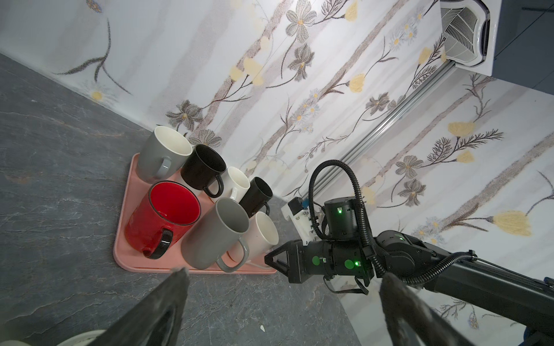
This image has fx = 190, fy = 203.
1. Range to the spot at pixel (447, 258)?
0.283 metres.
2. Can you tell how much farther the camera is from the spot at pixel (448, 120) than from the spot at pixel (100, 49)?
0.338 metres.
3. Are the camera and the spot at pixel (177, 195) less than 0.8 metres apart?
Yes.
